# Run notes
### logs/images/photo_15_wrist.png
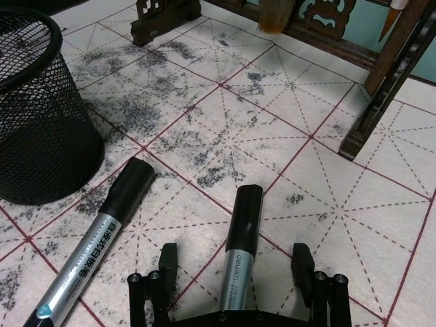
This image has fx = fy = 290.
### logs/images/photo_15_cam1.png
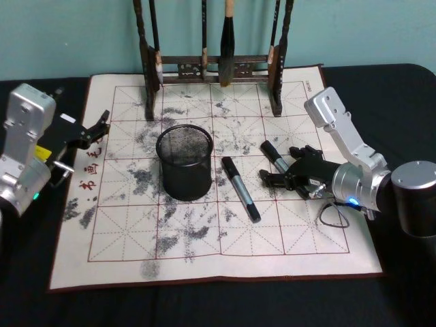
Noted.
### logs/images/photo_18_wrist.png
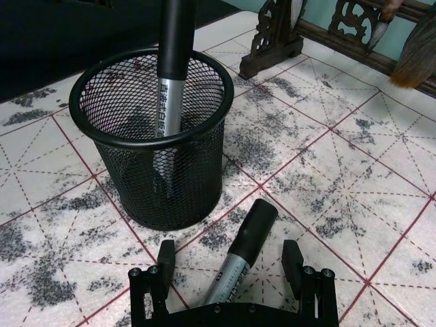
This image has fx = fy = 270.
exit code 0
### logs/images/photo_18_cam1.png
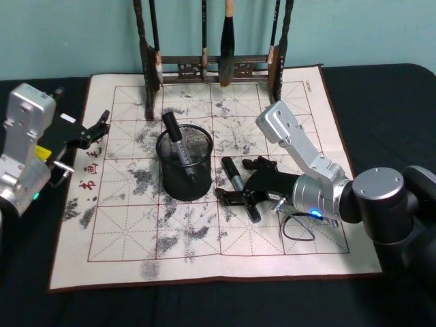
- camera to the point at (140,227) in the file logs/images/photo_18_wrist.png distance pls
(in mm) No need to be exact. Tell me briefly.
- Somewhere near 197 mm.
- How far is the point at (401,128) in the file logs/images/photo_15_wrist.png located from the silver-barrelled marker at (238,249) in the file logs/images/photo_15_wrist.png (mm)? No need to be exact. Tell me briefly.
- Somewhere around 189 mm.
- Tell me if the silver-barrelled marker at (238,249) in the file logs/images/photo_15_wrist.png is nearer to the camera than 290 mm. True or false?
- true
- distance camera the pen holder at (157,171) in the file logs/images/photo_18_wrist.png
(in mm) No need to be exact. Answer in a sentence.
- The pen holder at (157,171) in the file logs/images/photo_18_wrist.png sits about 144 mm away.
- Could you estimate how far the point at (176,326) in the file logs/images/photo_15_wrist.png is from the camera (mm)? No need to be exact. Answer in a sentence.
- It's about 104 mm away.
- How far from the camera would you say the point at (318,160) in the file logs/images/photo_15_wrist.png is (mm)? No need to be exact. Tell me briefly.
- Maybe 226 mm.
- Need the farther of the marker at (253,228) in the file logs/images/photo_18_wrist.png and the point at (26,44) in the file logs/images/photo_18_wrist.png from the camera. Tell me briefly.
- the point at (26,44) in the file logs/images/photo_18_wrist.png
